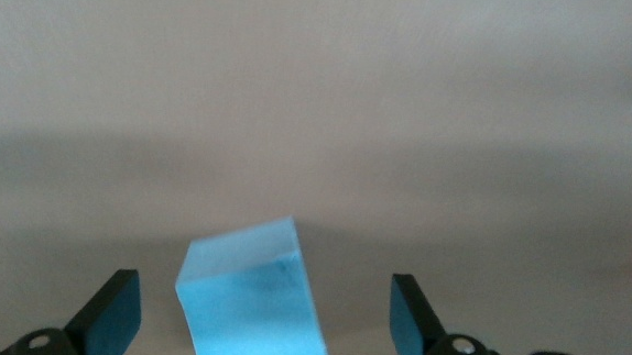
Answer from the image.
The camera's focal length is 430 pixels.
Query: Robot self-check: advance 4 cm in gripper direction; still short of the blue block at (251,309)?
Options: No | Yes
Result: No
